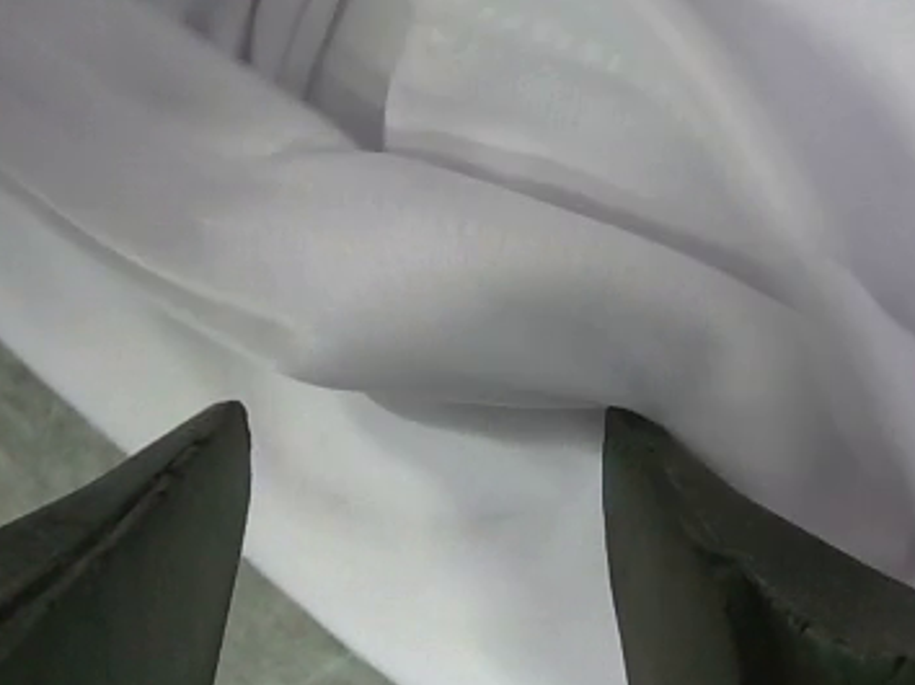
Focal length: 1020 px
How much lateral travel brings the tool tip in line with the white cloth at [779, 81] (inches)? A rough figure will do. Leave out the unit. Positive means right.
2
